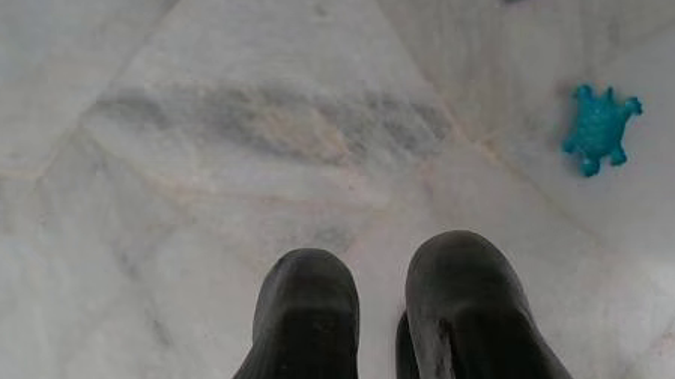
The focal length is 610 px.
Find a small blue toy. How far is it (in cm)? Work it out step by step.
Position in the image: (596, 136)
Endpoints: (591, 174), (611, 89)
Size in the image = sqrt((611 - 591)**2 + (174 - 89)**2) = 87 px
Real size ~ 8.9 cm
Distance = focal length * real size / size in the image = 610 * 8.9 / 87 = 62.4 cm
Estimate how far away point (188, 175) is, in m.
0.66
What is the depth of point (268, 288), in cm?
9.6
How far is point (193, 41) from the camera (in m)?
0.66
